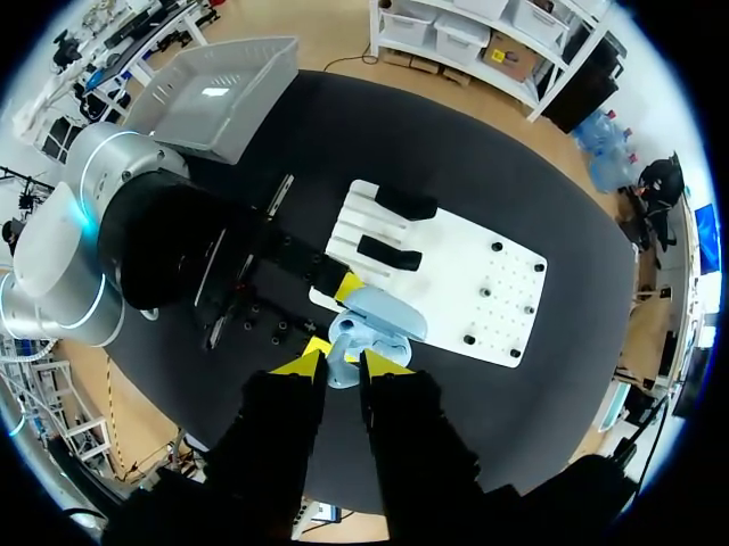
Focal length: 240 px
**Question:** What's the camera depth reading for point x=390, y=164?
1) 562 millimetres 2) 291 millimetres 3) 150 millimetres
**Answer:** 2

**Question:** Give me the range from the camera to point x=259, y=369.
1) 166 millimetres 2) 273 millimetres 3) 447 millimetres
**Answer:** 2

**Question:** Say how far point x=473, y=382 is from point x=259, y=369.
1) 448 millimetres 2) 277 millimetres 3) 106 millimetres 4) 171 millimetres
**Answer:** 2

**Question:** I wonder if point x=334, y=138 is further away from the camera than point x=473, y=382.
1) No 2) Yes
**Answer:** 2

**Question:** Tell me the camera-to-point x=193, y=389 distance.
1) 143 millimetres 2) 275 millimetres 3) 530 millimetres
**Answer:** 2

